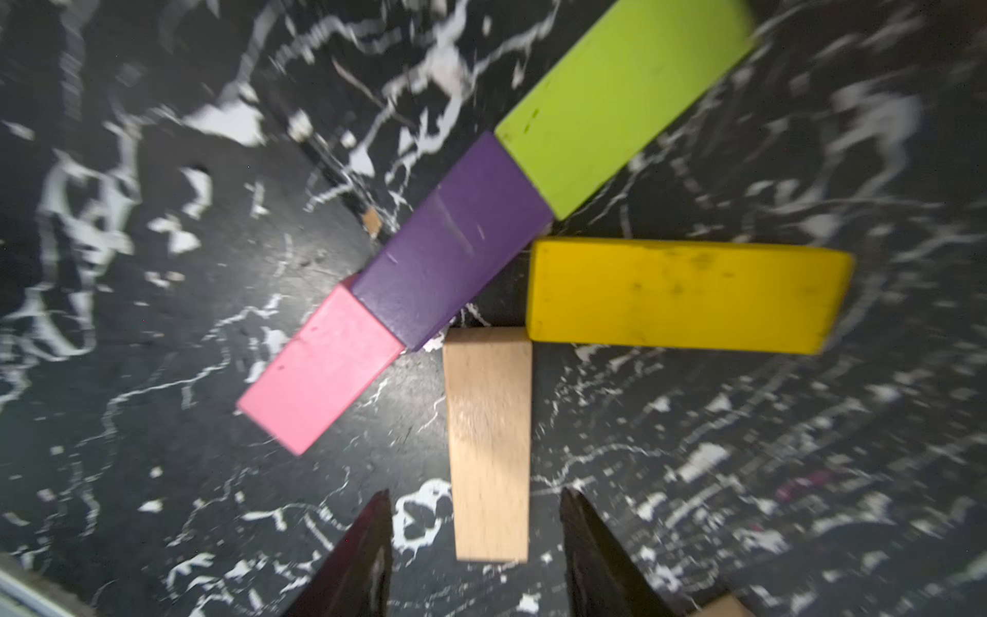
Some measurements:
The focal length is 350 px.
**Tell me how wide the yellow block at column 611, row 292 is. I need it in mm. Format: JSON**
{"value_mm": 31}

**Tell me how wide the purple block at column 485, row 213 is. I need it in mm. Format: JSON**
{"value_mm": 29}

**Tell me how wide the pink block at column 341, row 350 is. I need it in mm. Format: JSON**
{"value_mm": 28}

